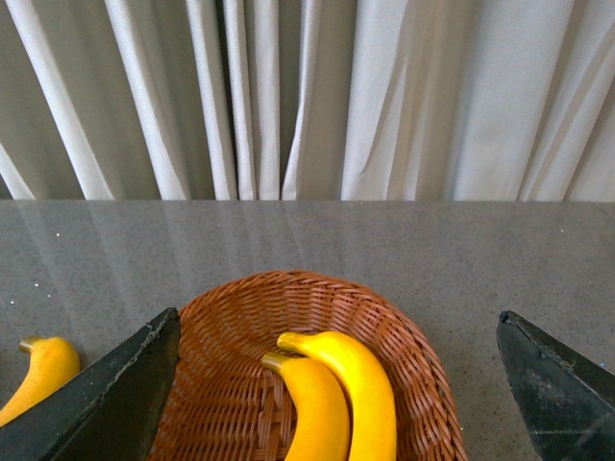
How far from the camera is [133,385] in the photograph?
7.5cm

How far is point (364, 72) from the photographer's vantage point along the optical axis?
1.659 ft

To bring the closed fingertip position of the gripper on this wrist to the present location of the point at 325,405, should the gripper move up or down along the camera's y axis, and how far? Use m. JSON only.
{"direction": "down", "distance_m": 0.102}

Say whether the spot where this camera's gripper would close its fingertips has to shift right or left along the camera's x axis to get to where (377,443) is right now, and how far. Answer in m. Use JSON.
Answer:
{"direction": "right", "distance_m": 0.037}

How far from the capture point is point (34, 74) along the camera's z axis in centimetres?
56.5

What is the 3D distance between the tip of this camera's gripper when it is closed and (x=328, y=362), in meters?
0.23

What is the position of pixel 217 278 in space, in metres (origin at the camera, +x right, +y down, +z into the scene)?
(-0.113, 0.054, 0.482)

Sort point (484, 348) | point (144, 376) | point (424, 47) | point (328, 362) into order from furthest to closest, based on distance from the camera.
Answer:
point (424, 47), point (484, 348), point (328, 362), point (144, 376)

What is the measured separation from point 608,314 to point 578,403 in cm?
44.6

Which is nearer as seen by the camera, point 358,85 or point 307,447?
point 307,447

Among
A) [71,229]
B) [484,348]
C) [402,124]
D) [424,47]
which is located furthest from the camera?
[71,229]

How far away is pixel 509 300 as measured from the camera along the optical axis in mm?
438

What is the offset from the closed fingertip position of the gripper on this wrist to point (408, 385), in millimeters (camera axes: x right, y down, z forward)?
(72, 96, 200)

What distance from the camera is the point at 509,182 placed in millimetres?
601

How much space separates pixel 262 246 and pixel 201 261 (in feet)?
0.28

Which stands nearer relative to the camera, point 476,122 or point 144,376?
point 144,376

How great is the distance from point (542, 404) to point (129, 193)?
71.6cm

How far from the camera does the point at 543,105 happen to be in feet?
1.70

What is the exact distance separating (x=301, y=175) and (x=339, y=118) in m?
0.11

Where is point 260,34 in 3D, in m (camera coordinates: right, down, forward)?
(-0.061, -0.262, 0.495)

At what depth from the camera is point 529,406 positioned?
0.09 meters

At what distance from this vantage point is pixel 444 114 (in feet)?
1.86

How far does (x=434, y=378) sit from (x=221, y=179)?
0.46 meters

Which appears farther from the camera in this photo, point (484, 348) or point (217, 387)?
point (484, 348)

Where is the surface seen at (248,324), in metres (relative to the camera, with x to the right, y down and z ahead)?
(-0.058, 0.087, 0.373)

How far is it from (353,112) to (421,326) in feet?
1.02

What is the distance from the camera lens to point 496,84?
0.52m
